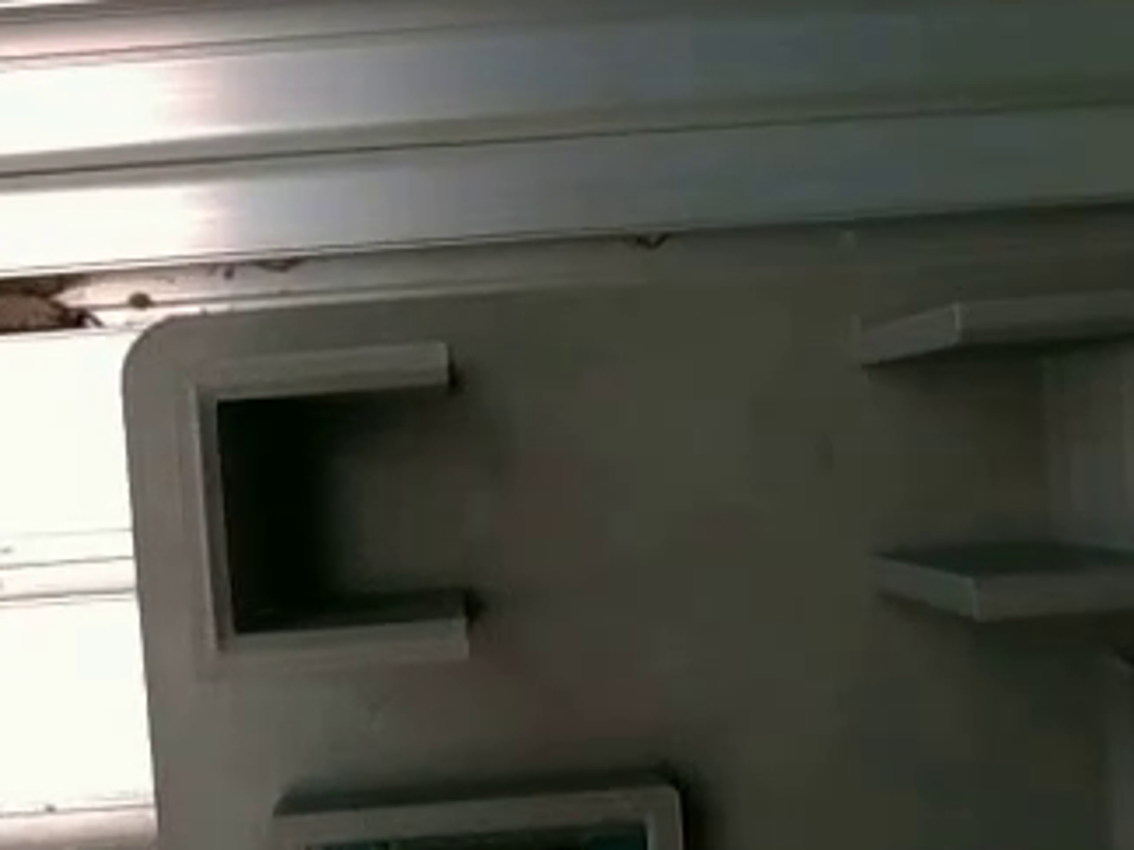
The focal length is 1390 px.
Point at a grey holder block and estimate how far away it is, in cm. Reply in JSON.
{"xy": [1125, 428], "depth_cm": 18.2}
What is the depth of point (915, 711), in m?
0.205
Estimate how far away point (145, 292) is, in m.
0.211
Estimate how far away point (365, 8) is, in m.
0.208
